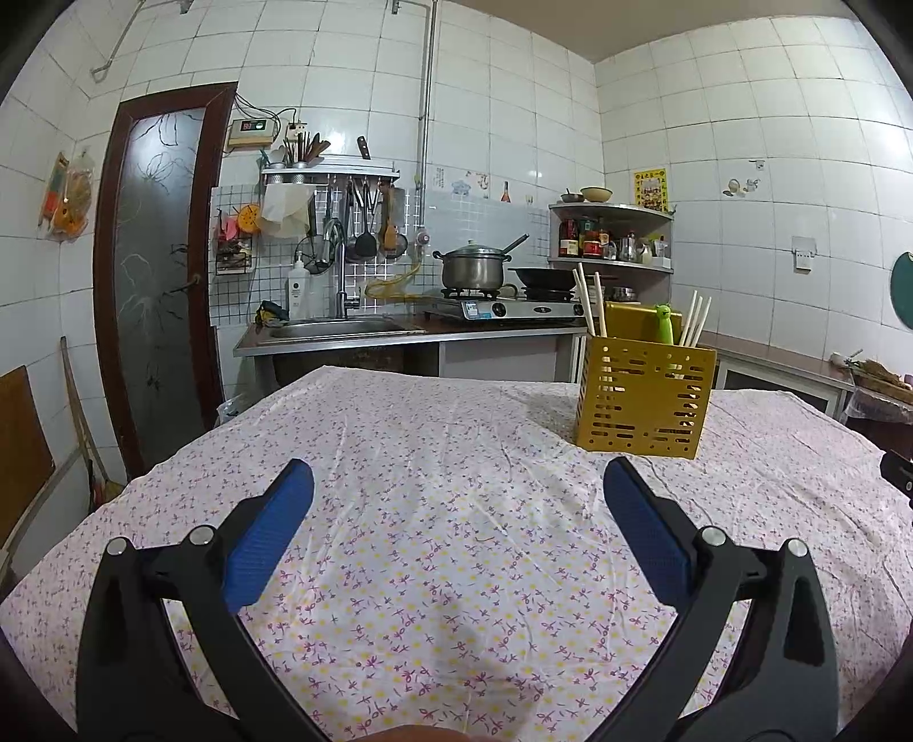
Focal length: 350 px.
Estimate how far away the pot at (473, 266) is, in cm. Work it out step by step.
Actual size ≈ 17.7 cm
Opposite edges: (480, 245), (486, 290)
Apparent size = √((486 − 480)² + (290 − 245)²) = 45 px
Depth = focal length × actual size / apparent size = 350 × 17.7 / 45 = 137.7 cm
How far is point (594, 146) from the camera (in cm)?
197.6
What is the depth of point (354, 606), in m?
0.166
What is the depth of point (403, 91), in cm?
134.8
